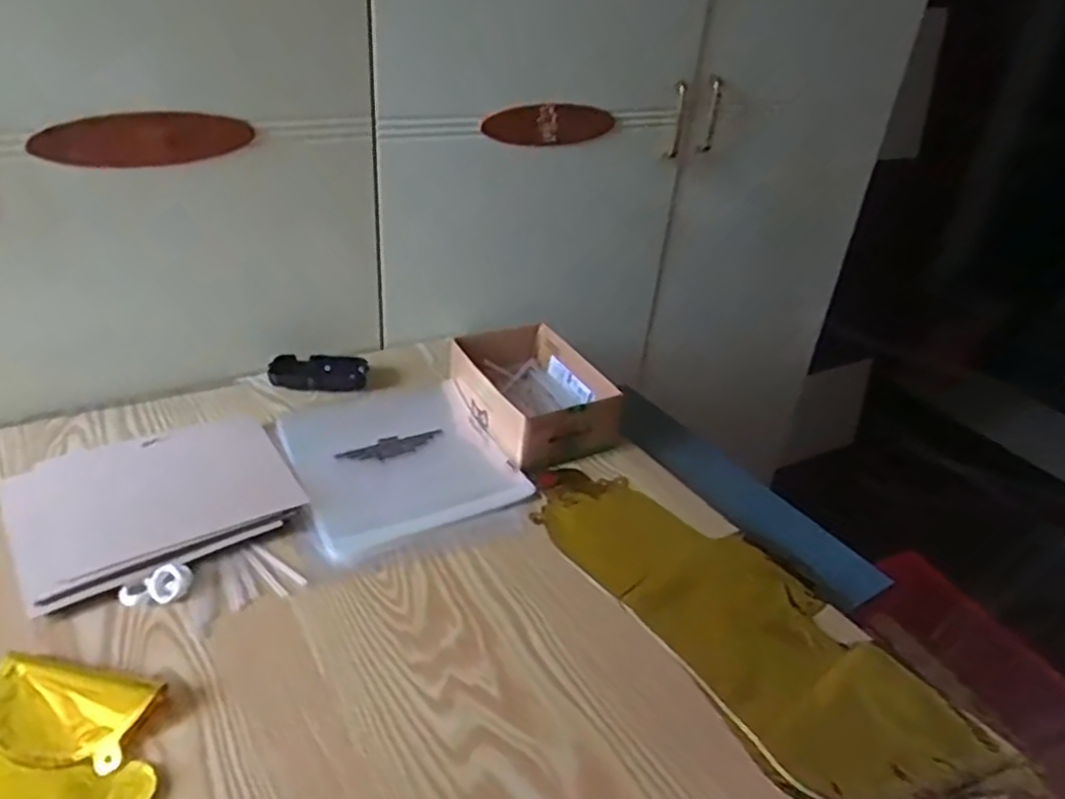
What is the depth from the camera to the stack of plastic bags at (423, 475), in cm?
74.1
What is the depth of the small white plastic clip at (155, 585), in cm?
56.5
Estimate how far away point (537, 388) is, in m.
0.800
